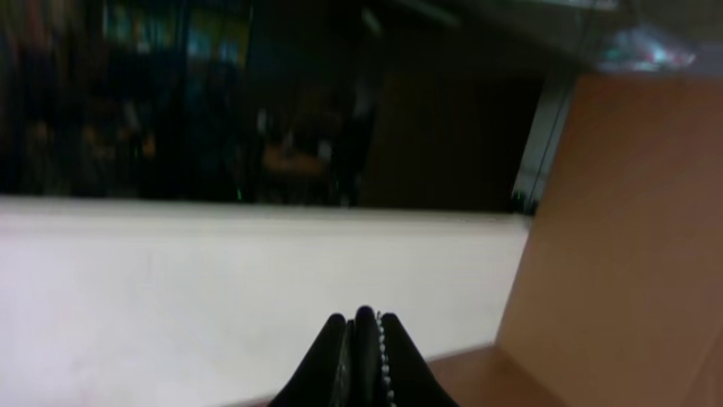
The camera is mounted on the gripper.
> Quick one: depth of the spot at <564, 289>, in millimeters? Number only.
915
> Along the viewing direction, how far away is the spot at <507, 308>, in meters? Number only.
1.046
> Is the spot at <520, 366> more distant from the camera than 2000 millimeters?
no
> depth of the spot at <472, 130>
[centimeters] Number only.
96.8
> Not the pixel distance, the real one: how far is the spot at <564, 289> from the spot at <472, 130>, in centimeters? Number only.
46.6
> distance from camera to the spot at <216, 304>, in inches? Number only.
23.6
